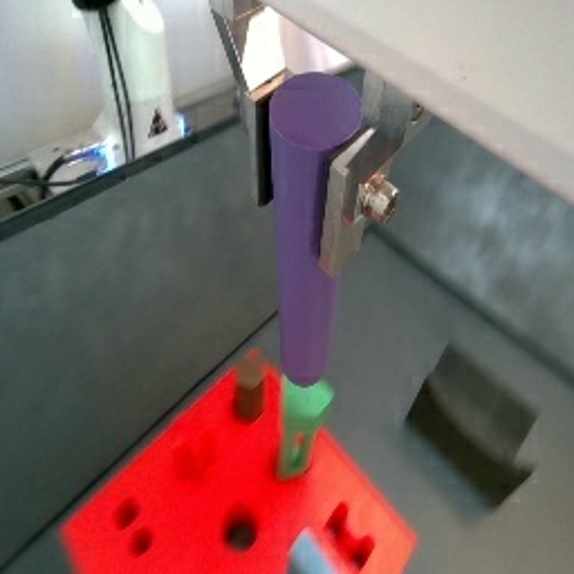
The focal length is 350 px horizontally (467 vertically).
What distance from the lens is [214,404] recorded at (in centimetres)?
38.8

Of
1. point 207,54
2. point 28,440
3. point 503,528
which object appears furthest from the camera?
point 207,54

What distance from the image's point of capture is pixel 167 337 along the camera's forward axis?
430mm

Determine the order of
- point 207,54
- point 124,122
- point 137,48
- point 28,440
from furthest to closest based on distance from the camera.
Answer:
point 207,54
point 124,122
point 137,48
point 28,440

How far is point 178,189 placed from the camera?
1.463ft

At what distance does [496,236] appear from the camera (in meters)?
0.566

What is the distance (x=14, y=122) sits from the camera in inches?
27.87

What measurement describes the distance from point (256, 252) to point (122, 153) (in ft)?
0.912

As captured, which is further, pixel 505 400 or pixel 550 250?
pixel 550 250

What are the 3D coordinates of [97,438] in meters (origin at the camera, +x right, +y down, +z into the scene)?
(-0.199, 0.122, 0.379)

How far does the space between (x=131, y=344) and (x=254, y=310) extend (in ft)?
0.557

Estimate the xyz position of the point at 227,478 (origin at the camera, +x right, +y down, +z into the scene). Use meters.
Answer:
(-0.052, 0.141, 0.346)

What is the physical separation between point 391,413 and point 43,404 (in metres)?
0.399

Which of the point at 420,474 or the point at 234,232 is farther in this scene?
the point at 234,232

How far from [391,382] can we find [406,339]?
0.230 feet

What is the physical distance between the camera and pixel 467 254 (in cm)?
58.2

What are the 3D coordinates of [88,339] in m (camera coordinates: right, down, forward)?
(-0.209, 0.041, 0.380)

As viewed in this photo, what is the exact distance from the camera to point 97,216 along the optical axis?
390 millimetres

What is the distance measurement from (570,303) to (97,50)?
763 mm

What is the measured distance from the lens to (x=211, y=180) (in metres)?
0.473

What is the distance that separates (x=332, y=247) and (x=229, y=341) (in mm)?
372

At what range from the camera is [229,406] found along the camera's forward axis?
1.273ft

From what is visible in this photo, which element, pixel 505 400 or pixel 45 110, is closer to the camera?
pixel 505 400
